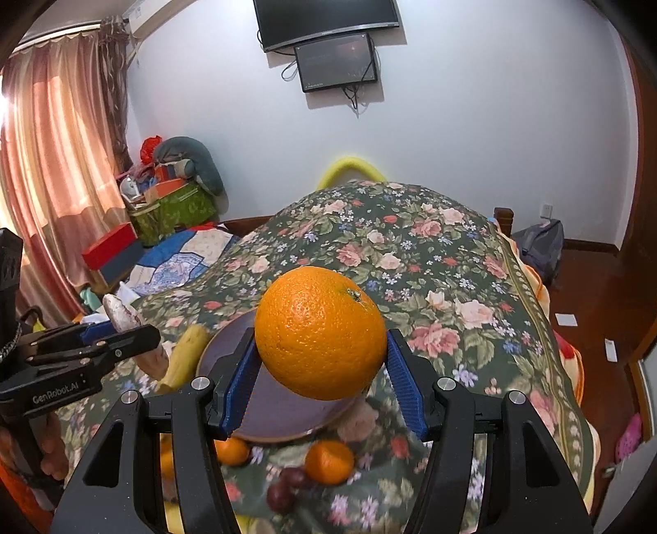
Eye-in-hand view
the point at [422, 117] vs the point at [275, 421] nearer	point at [275, 421]
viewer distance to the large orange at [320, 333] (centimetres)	9.1
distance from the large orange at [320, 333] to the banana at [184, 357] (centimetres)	23.6
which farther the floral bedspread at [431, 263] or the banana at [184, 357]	floral bedspread
